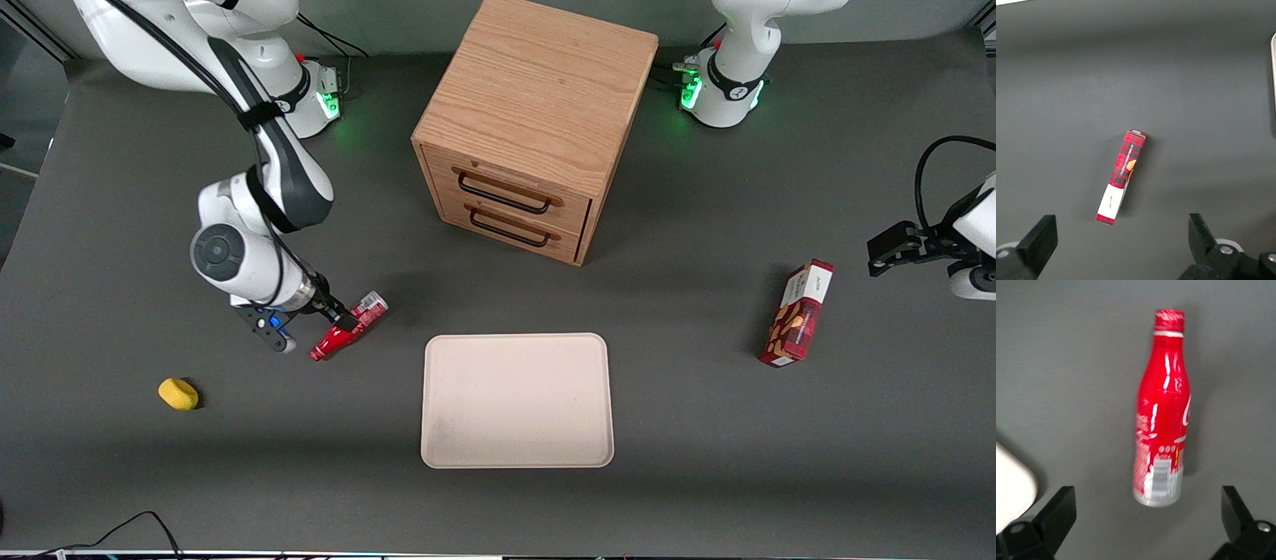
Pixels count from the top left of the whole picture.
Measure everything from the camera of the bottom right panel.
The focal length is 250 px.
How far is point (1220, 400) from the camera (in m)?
0.266
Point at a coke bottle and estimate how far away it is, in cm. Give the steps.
Pixel: (1162, 418)
Edge pixels: (1156, 507), (1170, 309)
Apparent size = √((1170 − 1156)² + (507 − 309)²) = 198 px
True size ≈ 16.8 cm
Depth = focal length × true size ÷ apparent size = 250 × 16.8 ÷ 198 = 21.2 cm
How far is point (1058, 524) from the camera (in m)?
0.117
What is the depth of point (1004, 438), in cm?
27.2
